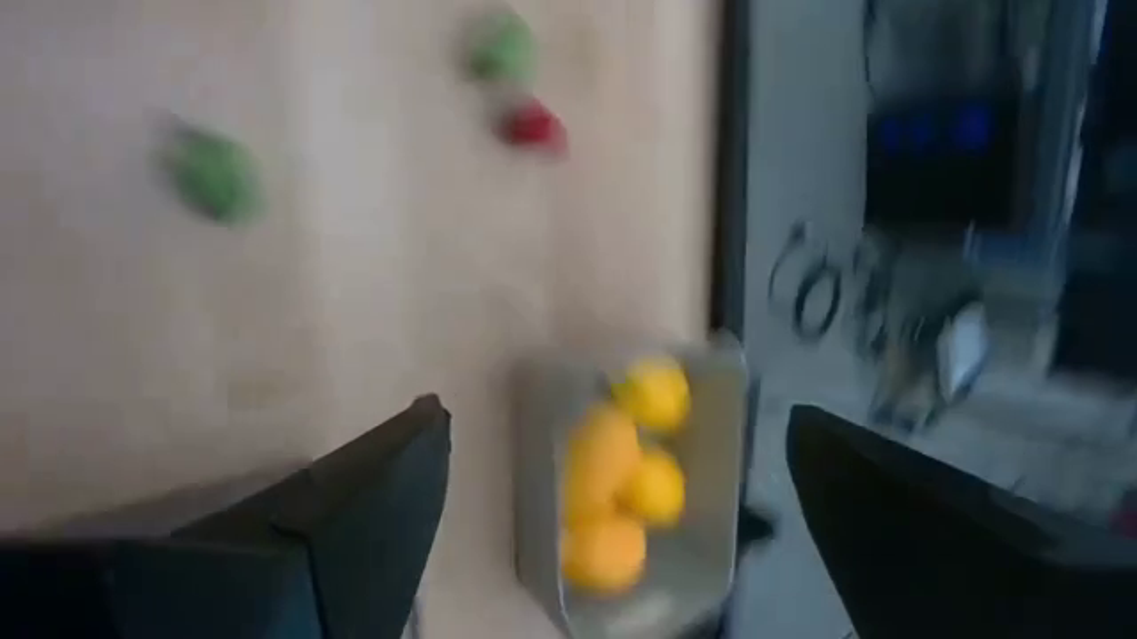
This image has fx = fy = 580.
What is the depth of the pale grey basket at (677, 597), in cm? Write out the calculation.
Actual size ≈ 15.5 cm
Opposite edges: (516, 489), (738, 489)
Size in the image = 738 - 516 = 222 px
Depth = focal length · actual size / size in the image = 580 · 15.5 / 222 = 40.5 cm
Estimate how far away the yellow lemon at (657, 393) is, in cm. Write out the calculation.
Actual size ≈ 4.5 cm
Opposite edges: (634, 418), (681, 370)
Size in the image = √((681 - 634)² + (418 - 370)²) = 67 px
Depth = focal length · actual size / size in the image = 580 · 4.5 / 67 = 39.0 cm
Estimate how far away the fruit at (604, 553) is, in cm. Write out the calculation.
Actual size ≈ 5.0 cm
Opposite edges: (604, 517), (604, 593)
Size in the image = 593 - 517 = 76 px
Depth = focal length · actual size / size in the image = 580 · 5.0 / 76 = 38.2 cm
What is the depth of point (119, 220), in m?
0.237
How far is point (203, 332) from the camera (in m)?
0.261
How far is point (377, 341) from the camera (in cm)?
31.1
